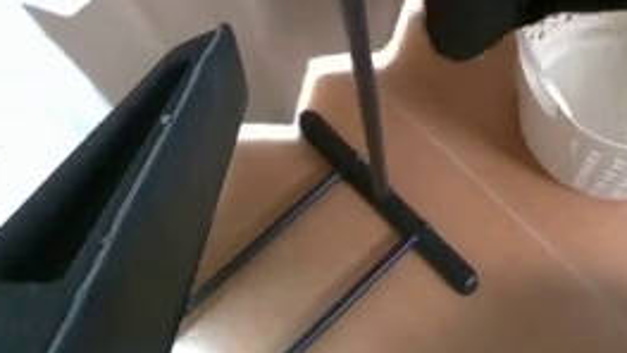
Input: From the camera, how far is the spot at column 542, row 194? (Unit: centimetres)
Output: Somewhere near 132.2 cm.
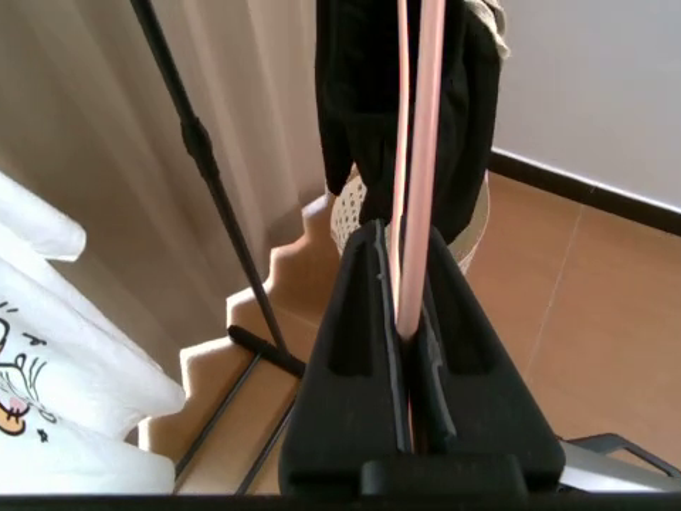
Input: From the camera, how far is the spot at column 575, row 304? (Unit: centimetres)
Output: Somewhere near 142.5 cm.
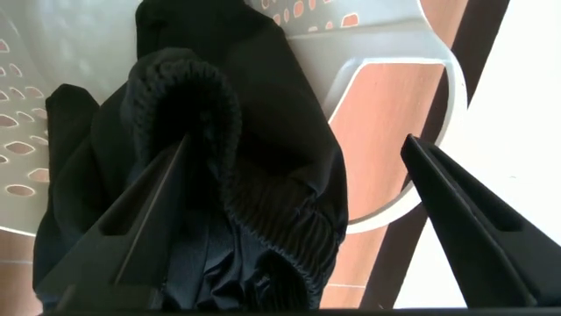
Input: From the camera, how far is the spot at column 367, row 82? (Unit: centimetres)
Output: Somewhere near 61.8 cm.
